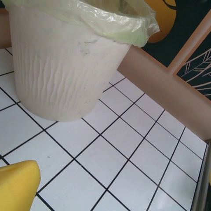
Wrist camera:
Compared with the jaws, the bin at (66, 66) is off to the left.
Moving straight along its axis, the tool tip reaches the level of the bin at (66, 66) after 22.8 cm.
